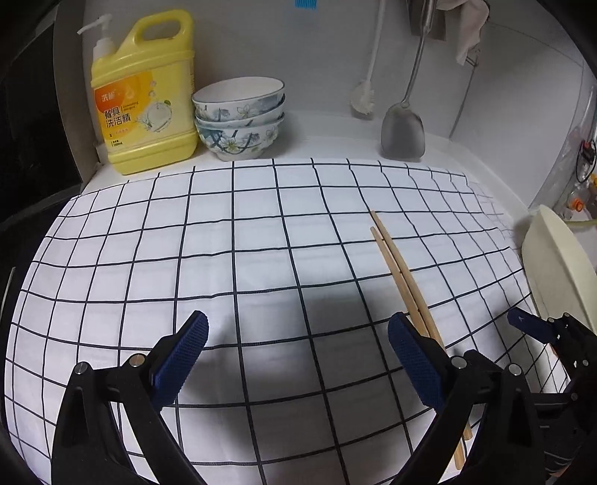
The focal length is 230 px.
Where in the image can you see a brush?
[363, 100]

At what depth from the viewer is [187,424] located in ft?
0.31

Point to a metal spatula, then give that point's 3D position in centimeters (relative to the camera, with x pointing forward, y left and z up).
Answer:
(403,126), at (29.0, -16.2, 18.9)

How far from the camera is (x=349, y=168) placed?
26.4cm

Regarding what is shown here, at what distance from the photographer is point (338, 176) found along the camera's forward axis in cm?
25.4

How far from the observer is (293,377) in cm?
12.5

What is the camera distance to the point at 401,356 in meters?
0.09

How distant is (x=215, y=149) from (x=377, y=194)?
0.20 m

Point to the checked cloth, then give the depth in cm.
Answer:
[231, 238], 18.9 cm

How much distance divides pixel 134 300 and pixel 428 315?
233 mm

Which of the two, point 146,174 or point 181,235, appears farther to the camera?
point 146,174

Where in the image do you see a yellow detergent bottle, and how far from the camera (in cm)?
[143,97], 17.5 cm

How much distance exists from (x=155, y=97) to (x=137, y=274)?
202 mm

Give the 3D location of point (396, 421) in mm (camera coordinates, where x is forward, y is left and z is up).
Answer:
(107, -63, -111)

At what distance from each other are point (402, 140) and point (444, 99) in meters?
0.22

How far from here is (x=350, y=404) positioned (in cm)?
11.6

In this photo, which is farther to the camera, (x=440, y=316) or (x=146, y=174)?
(x=146, y=174)

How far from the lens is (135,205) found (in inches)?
7.73

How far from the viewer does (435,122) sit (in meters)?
0.38

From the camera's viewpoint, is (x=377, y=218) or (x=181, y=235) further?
(x=377, y=218)

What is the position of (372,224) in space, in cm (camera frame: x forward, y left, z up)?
(22.1, -7.4, 2.5)
